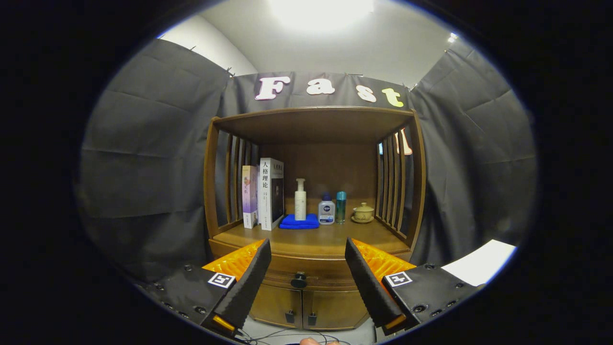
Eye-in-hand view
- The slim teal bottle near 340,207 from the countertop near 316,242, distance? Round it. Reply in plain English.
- Around 8 inches.
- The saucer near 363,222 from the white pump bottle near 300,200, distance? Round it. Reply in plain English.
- Around 10 inches.
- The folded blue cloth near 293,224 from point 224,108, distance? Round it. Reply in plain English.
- Around 40 inches.
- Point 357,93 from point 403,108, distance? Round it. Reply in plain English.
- Around 14 inches.
